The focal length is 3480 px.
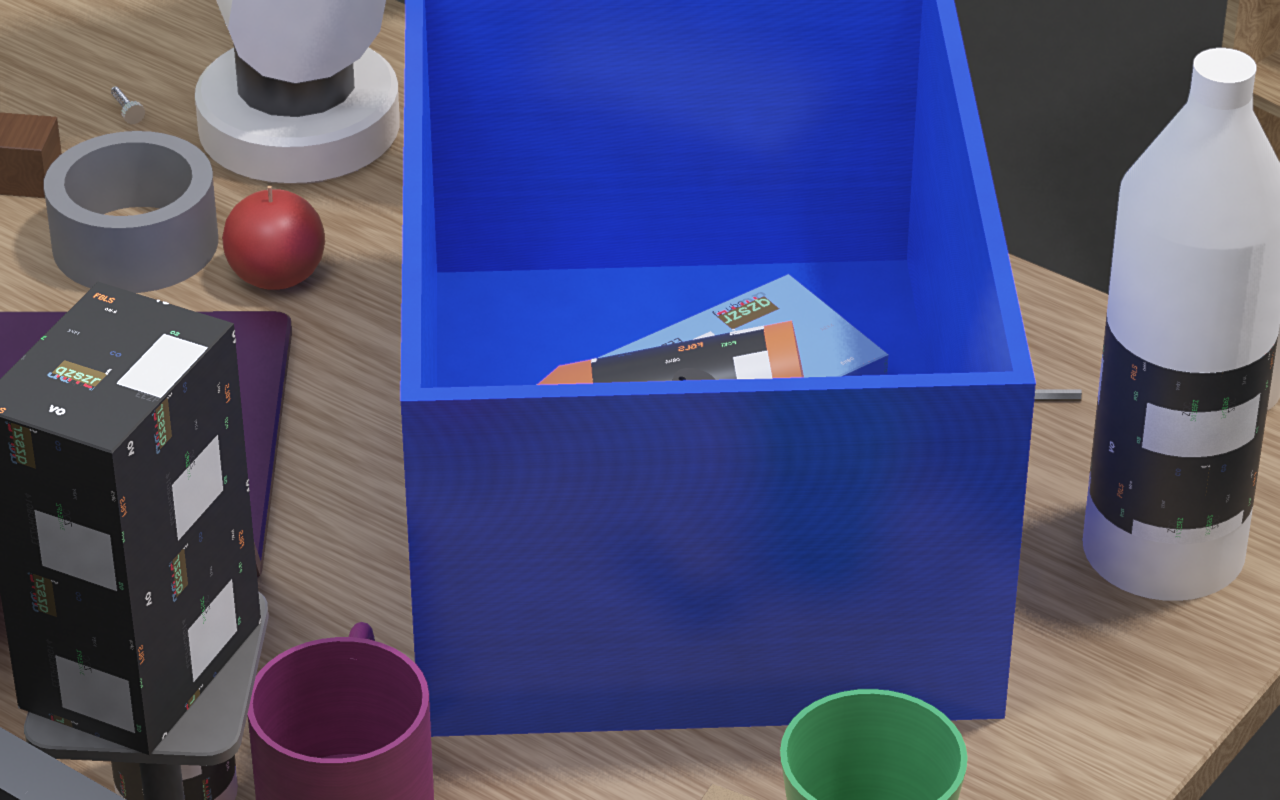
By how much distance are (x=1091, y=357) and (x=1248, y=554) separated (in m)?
0.185

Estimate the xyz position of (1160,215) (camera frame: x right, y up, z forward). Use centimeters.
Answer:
(25.6, 9.1, 171.4)

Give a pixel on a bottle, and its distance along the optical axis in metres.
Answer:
(1188, 346), 1.746 metres

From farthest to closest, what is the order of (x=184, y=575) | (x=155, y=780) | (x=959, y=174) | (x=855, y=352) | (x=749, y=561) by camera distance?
(x=855, y=352), (x=959, y=174), (x=749, y=561), (x=155, y=780), (x=184, y=575)

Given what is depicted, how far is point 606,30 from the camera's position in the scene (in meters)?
1.972

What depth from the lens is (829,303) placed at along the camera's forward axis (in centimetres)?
205.0

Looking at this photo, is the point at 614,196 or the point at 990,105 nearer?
the point at 614,196

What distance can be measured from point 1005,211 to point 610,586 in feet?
6.407

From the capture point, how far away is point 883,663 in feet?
5.755

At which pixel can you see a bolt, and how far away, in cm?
(129, 108), 219.1 cm

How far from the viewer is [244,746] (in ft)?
5.795

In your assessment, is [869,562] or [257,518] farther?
[257,518]

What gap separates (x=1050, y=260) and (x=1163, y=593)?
1.712m

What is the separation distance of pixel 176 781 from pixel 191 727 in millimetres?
78

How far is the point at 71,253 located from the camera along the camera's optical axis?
6.752 feet

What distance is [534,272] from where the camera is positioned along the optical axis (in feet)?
6.804

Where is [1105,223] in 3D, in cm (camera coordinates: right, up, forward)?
(48.0, 18.2, 358.8)

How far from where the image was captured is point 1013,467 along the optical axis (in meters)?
1.676

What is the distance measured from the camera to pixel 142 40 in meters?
2.276
